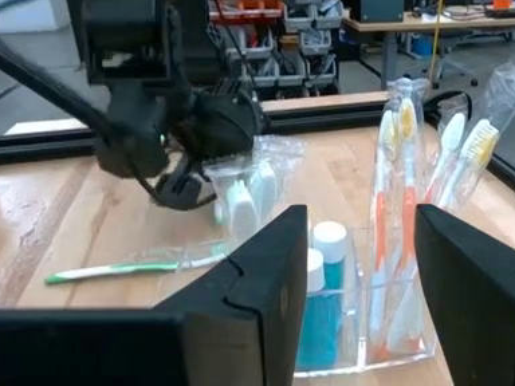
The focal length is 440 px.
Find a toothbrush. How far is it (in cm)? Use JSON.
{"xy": [386, 145], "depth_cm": 34.0}
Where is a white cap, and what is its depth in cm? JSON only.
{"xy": [330, 232], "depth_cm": 30.6}
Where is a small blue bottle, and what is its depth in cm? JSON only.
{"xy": [318, 339], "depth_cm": 29.7}
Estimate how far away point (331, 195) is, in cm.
53.6
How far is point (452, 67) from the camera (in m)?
3.803
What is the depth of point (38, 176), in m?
0.590
